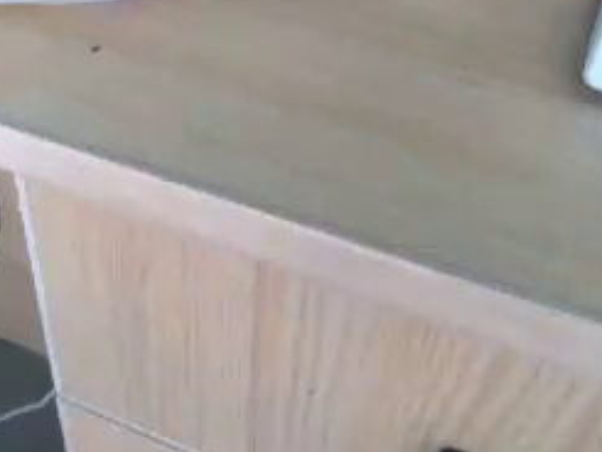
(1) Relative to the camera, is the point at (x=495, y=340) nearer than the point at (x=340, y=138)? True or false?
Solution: True.
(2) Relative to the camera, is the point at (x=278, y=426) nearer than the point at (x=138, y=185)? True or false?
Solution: False.
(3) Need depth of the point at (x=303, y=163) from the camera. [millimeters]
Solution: Looks like 243 mm.
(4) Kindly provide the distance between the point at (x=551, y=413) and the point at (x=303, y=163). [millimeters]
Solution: Best guess: 100 mm.
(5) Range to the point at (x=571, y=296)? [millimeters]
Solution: Close to 213 mm.
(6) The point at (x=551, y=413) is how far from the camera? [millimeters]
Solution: About 222 mm from the camera.
